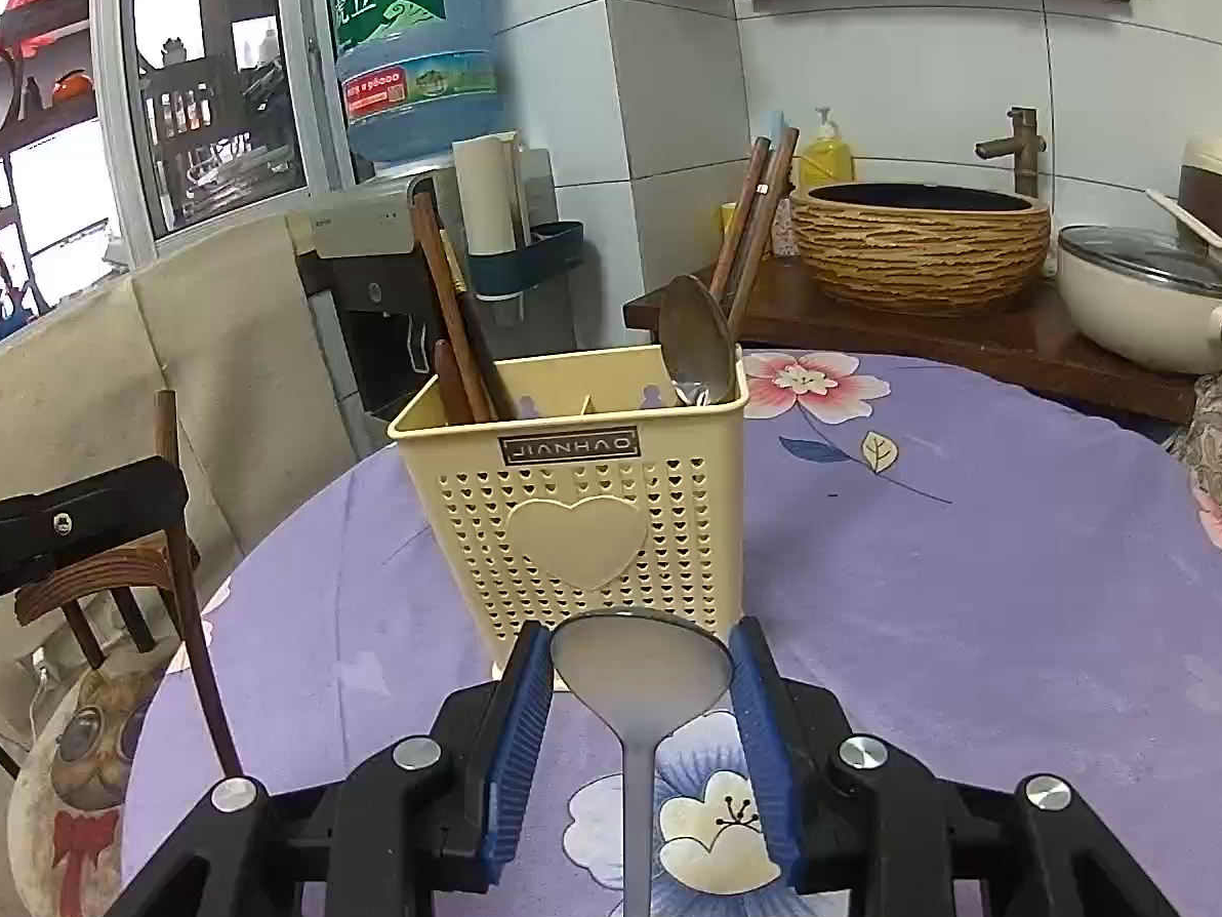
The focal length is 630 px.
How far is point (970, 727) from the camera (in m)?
0.25
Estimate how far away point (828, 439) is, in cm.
49.2
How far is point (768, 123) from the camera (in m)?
1.08
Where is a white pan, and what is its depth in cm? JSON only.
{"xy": [1166, 303], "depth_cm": 47.0}
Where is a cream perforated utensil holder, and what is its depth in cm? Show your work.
Pixel: (607, 497)
Opposite edges: (429, 522), (742, 483)
Size in pixels = sqrt((742 - 429)^2 + (522 - 483)^2) = 315 px
True size ≈ 13.2 cm
Depth = focal length * true size / size in pixels = 630 * 13.2 / 315 = 26.4 cm
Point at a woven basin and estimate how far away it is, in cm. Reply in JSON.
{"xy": [881, 243], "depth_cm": 68.6}
